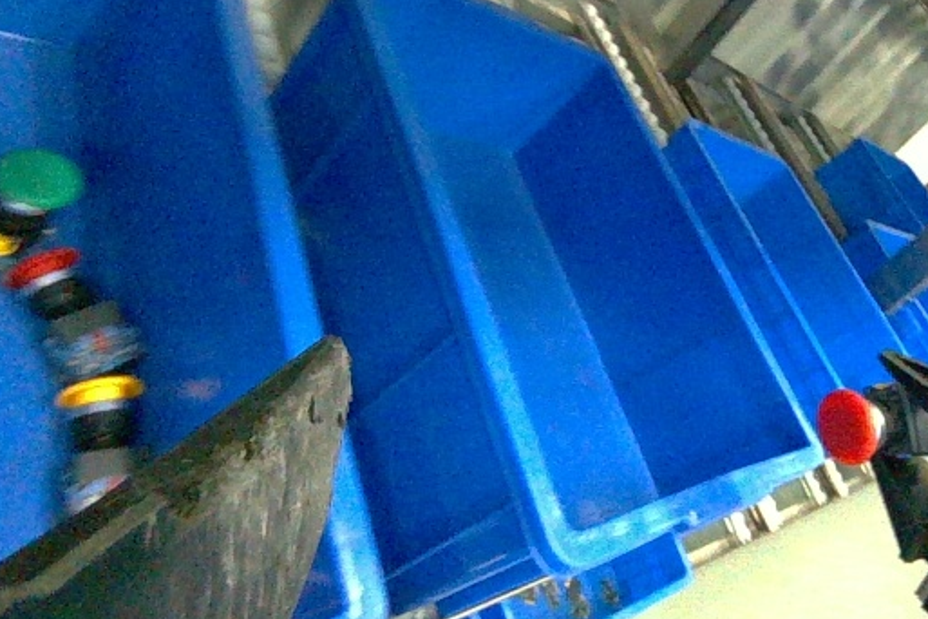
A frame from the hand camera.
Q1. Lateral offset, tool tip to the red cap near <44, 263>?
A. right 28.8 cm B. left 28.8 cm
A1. B

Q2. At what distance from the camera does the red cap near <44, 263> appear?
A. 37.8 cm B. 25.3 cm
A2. A

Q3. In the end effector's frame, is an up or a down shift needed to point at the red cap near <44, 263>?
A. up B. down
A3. B

